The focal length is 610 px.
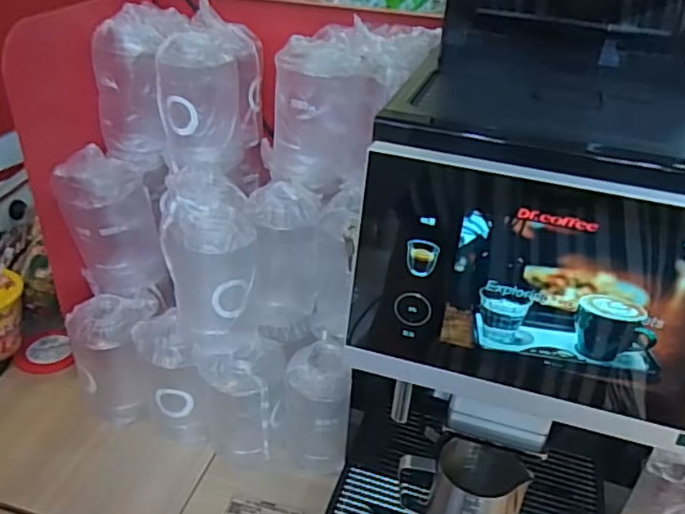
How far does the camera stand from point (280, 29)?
0.916 m

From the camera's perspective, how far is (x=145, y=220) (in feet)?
2.874

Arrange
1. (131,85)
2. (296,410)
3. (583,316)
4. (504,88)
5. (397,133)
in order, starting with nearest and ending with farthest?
1. (583,316)
2. (397,133)
3. (504,88)
4. (296,410)
5. (131,85)

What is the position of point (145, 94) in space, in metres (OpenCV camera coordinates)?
(-0.267, -0.220, 0.847)

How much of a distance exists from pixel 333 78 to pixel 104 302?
16.85 inches

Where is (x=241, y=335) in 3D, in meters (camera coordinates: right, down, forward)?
(-0.127, 0.099, 0.765)

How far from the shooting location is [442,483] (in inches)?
23.47

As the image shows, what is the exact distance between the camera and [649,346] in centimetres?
40.8

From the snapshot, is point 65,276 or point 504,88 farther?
point 65,276

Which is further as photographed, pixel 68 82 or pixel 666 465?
pixel 68 82

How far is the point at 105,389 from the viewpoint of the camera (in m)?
0.838

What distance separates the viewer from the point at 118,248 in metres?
0.840

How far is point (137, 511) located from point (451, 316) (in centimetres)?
52.1

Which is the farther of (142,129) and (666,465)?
(142,129)

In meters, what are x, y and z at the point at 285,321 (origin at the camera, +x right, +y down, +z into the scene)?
(-0.076, 0.088, 0.820)

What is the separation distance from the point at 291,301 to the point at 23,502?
41.5cm

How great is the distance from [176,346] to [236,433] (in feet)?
0.476

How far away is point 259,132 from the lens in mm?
965

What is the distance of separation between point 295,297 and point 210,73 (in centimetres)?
31.1

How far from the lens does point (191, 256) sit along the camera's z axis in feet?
2.322

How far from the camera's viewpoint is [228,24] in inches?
34.36

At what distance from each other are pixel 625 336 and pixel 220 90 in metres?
0.604

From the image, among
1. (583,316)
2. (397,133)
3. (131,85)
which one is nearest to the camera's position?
(583,316)
